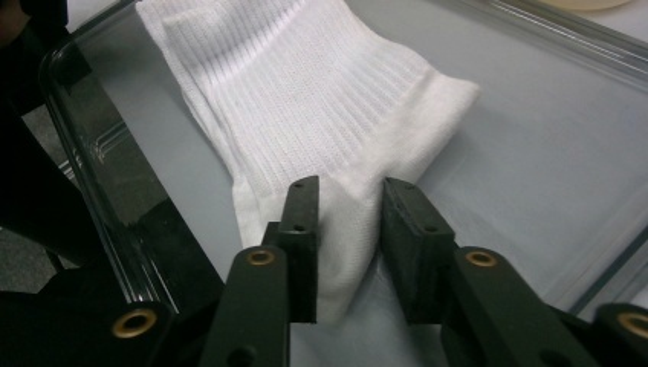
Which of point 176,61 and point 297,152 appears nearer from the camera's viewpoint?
point 297,152

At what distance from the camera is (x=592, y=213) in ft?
0.339

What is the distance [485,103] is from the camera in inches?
5.17

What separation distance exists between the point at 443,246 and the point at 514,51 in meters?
0.115

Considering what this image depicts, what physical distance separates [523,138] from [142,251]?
0.151 meters

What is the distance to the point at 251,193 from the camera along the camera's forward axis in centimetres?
11.7

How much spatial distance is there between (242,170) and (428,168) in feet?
0.228

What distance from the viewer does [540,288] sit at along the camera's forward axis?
97 mm

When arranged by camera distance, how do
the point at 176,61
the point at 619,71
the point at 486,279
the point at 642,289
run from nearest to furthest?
the point at 486,279 → the point at 642,289 → the point at 619,71 → the point at 176,61

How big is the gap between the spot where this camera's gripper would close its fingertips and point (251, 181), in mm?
36

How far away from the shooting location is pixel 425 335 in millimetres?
98

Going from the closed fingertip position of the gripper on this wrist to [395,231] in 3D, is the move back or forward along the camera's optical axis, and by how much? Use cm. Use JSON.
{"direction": "back", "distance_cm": 2.8}

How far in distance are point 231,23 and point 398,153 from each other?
11.3cm

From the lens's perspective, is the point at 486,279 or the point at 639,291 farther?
the point at 639,291

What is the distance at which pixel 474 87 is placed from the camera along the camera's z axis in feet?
0.329

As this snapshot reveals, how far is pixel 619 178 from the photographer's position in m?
0.107

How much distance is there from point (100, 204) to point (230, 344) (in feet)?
0.433

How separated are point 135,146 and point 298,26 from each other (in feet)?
0.328

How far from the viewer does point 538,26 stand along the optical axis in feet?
0.471

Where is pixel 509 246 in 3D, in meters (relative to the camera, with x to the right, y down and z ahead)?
(0.059, 0.020, 0.104)

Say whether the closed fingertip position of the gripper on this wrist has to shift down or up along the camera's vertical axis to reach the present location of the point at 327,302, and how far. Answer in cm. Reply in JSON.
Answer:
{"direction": "down", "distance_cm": 2.8}

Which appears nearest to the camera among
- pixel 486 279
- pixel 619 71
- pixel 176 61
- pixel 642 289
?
pixel 486 279

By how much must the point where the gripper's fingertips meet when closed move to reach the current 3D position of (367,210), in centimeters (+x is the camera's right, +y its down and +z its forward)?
(0.4, 0.1, -1.8)

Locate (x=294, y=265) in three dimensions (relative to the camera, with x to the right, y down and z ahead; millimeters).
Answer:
(-6, 18, 71)

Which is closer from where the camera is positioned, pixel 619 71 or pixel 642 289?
pixel 642 289

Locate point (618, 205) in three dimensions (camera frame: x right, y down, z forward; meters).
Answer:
(0.092, 0.007, 0.103)

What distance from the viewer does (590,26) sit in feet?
0.449
